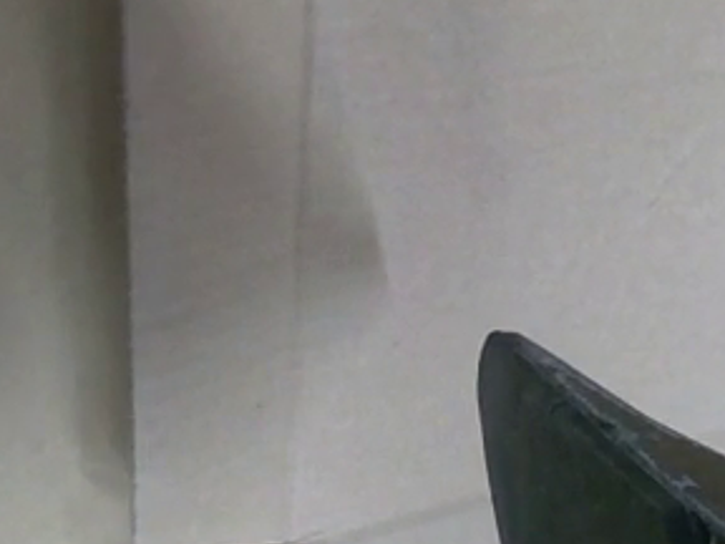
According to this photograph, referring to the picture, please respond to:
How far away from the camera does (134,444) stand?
0.523ft

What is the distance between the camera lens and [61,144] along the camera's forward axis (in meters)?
0.13

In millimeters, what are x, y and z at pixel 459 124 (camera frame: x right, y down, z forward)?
(14, -22, 161)

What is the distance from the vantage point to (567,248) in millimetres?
184

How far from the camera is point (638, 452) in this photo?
0.10 meters

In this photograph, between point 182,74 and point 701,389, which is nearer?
point 182,74

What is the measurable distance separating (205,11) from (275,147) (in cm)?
2.2

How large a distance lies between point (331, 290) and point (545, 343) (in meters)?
0.05

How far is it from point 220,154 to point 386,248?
0.109 feet

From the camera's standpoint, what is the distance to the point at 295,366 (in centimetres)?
16.7

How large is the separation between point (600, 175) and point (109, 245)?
3.24 inches

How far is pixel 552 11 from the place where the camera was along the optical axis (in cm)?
16.0

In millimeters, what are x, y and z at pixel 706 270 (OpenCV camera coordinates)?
(62, -1, 206)

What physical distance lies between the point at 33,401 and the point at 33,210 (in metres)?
0.03

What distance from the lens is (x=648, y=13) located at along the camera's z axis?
170mm

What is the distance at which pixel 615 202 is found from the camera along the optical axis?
185 millimetres

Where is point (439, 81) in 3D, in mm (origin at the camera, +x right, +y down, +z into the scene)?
(11, -27, 155)

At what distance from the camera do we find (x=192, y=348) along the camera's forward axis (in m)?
0.16

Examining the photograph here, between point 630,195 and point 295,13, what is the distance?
7.4 centimetres
